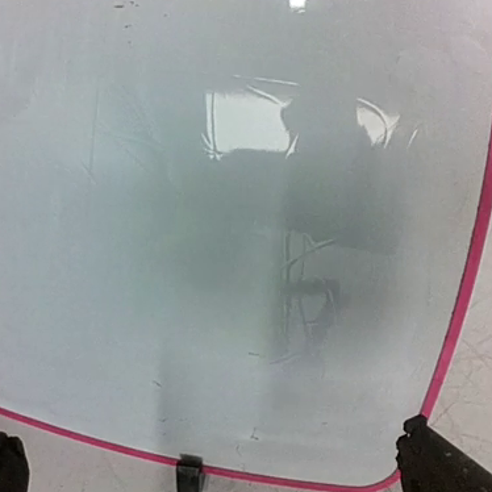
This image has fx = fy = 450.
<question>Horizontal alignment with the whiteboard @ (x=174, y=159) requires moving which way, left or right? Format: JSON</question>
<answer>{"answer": "left"}</answer>
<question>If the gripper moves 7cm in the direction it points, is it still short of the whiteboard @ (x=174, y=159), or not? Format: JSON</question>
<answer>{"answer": true}</answer>
